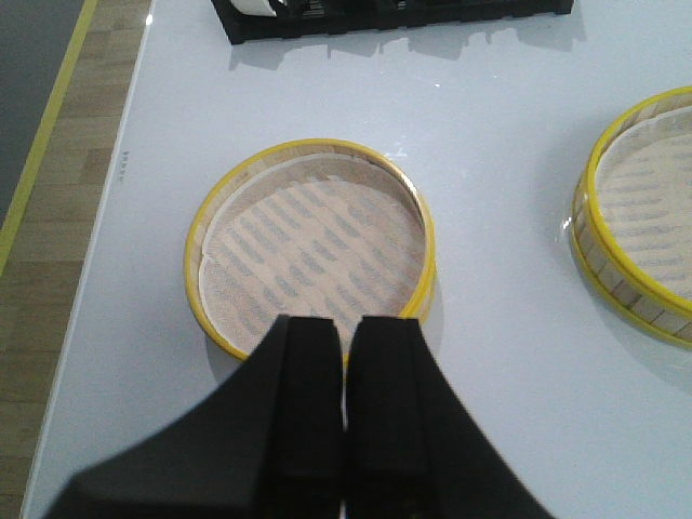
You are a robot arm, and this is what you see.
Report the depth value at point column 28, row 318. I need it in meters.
1.480 meters

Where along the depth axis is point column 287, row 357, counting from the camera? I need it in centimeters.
9.7 centimeters

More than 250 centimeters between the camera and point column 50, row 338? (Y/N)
N

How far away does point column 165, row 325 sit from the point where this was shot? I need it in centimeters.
50.9 centimeters

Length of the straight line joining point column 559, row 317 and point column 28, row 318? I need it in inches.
58.5 inches

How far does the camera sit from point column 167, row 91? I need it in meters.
0.641 meters

